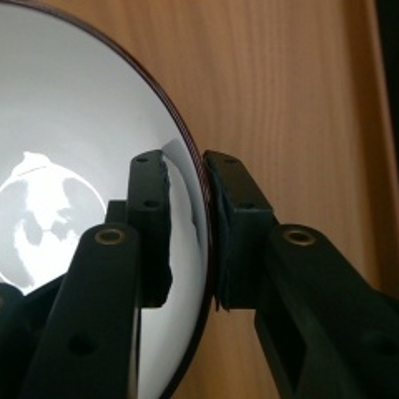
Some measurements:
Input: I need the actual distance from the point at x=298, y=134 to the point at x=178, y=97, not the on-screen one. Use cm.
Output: 5.0 centimetres.
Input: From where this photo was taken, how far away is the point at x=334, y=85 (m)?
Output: 0.151 metres.
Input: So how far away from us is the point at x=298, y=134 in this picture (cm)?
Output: 14.9 centimetres.
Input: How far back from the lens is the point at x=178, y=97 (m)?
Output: 0.146 metres.
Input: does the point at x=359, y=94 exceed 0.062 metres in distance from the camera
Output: Yes.
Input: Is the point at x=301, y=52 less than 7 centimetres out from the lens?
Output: No.
